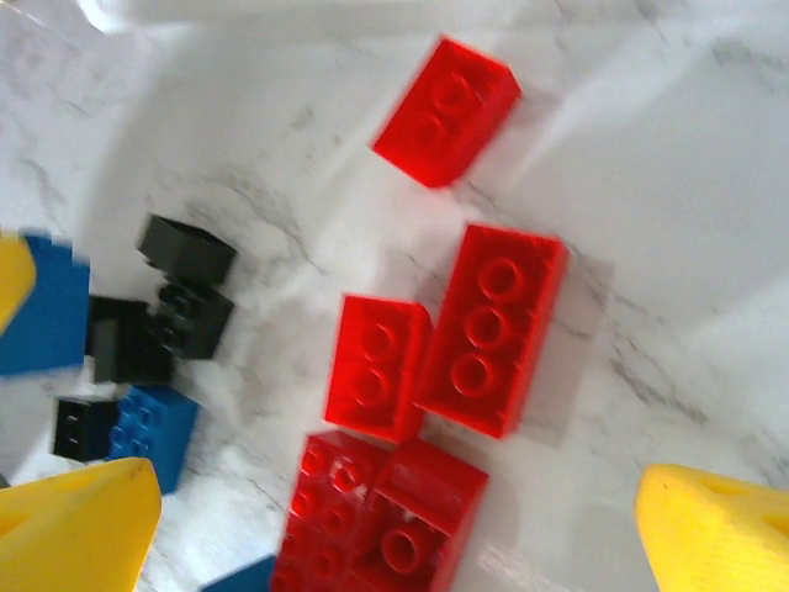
To reach the red lego at (x=464, y=93), does the blue lego at (x=42, y=339) need to go left or right, judging by the image?
1. left
2. right
2. right
vertically in the picture, does the blue lego at (x=42, y=339) go down or up to reach the red lego at (x=464, y=93)?
1. up
2. down
1. up
Estimate the width of the red lego at (x=464, y=93): is it above 0.9 in?
1. No
2. Yes
2. Yes
